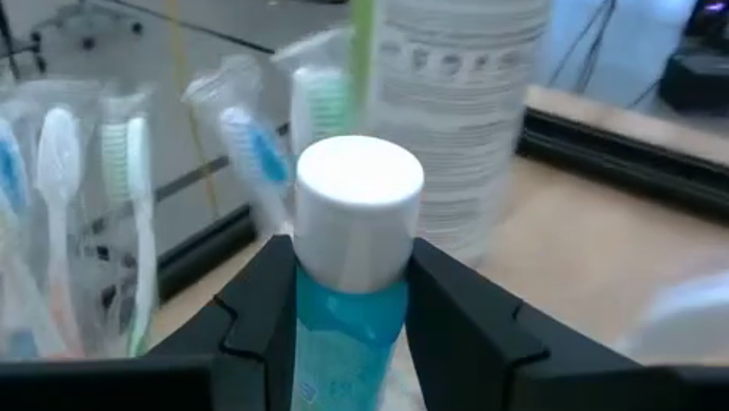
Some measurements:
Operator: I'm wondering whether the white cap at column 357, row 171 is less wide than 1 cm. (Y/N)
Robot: N
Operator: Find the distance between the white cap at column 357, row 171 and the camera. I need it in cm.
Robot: 9.2
